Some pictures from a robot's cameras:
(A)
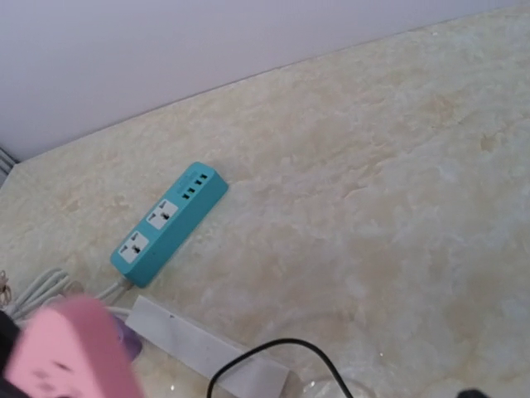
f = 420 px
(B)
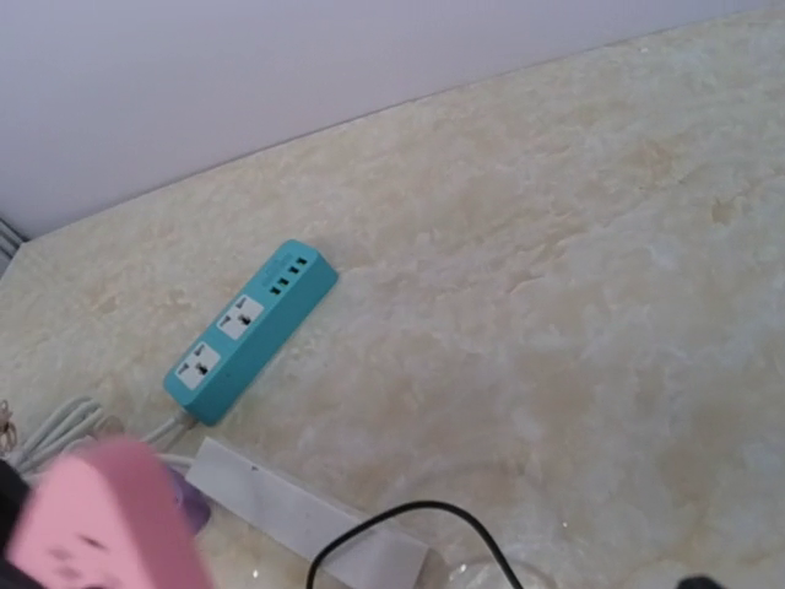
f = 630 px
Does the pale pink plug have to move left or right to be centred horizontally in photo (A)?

Right.

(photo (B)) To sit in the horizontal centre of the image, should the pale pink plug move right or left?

Right.

